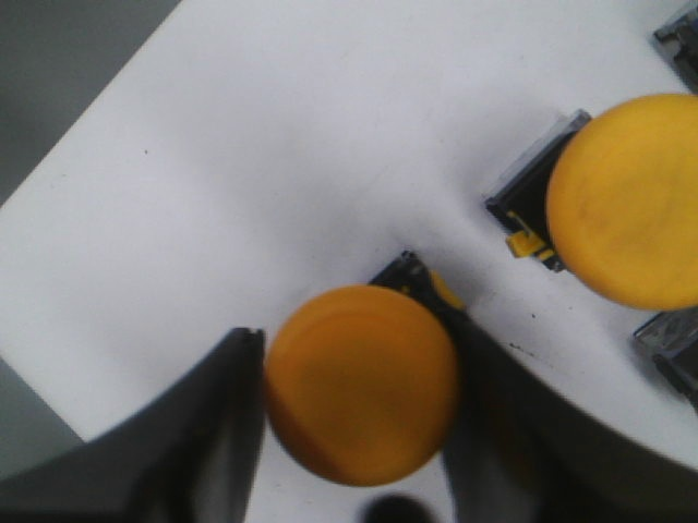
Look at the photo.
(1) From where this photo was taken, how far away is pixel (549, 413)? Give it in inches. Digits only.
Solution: 3.2
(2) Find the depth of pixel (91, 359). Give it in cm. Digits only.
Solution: 18.6
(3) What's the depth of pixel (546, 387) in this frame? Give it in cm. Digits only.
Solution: 9.3
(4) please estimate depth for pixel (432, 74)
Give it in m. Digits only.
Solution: 0.166
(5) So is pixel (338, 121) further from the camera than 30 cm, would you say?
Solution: No.
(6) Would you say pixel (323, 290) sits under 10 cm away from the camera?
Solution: No.
